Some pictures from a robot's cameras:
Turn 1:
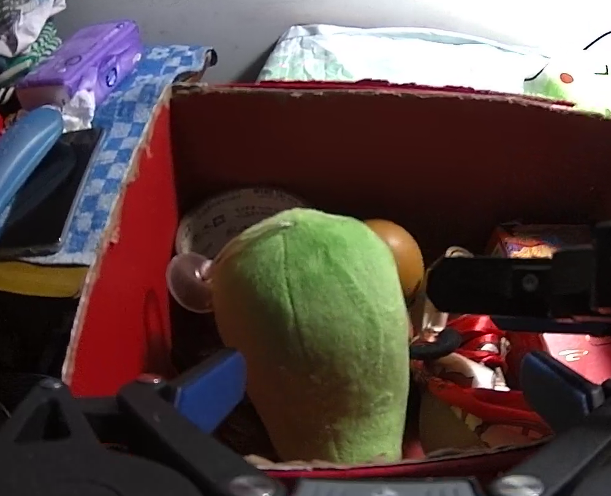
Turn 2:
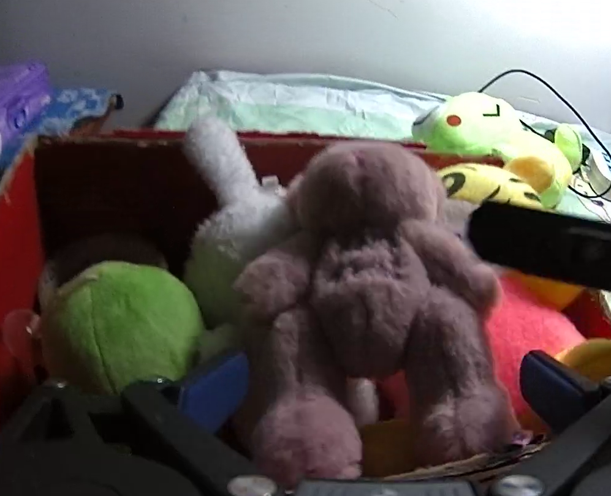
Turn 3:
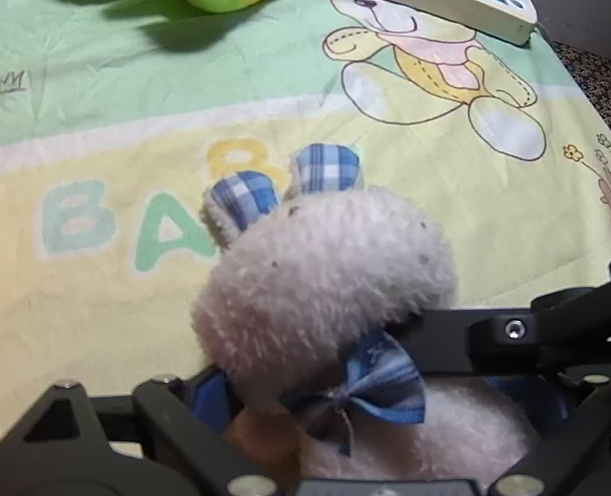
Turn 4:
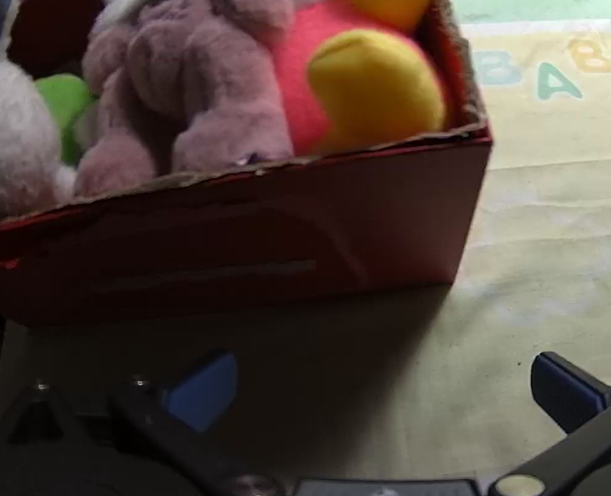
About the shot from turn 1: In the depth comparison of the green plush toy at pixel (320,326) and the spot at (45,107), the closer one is the green plush toy at pixel (320,326).
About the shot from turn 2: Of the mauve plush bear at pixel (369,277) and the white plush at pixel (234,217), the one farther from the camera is the white plush.
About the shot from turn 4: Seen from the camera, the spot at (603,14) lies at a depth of 11.7 inches.
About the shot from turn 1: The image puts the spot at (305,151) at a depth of 10.0 inches.
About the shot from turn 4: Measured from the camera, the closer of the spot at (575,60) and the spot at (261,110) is the spot at (261,110).
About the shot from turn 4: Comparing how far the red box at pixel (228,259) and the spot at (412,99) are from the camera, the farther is the red box at pixel (228,259).
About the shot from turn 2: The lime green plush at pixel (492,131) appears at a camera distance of 18.0 inches.
